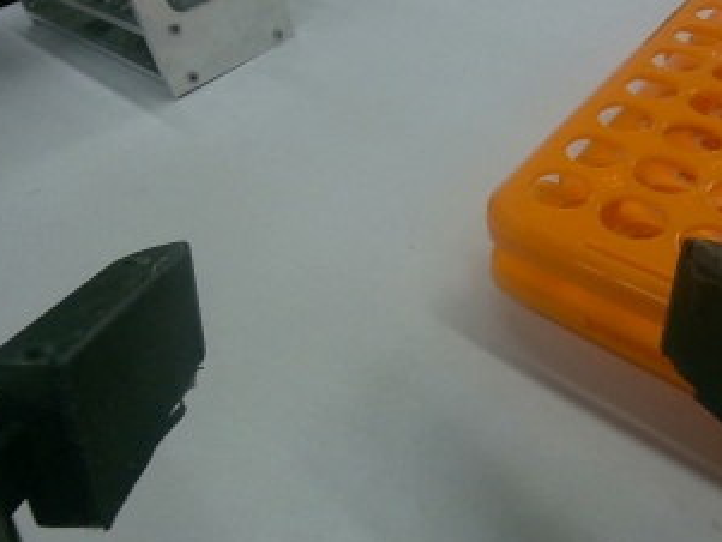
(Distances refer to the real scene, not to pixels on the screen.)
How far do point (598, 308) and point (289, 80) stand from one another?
254 millimetres

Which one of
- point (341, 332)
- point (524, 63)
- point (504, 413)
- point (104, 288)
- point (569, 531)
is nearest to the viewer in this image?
point (104, 288)

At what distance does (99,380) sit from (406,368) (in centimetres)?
12.2

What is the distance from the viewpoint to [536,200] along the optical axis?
153 millimetres

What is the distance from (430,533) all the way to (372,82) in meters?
0.253

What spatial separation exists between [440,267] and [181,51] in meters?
0.227

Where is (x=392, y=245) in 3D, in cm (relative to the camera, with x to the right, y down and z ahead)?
(1.3, -1.1, 21.9)

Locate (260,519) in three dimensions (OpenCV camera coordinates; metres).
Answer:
(-0.029, 0.072, 0.153)

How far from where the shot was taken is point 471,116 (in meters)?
0.273

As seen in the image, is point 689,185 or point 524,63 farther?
point 524,63

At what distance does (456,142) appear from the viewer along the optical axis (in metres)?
0.259

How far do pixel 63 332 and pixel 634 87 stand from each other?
19.7cm

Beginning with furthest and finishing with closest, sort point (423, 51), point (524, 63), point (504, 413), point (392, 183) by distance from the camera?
point (423, 51)
point (524, 63)
point (392, 183)
point (504, 413)

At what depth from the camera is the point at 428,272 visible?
0.205 metres

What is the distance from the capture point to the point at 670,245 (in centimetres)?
13.2

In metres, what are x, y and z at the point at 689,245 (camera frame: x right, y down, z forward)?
(0.054, -0.004, 0.081)

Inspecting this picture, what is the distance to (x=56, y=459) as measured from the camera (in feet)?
0.213

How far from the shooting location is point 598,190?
0.150 m

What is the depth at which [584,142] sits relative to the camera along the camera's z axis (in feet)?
0.564

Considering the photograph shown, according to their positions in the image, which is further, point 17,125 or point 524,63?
point 17,125

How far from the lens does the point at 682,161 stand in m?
0.152

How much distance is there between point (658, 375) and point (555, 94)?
0.175 metres
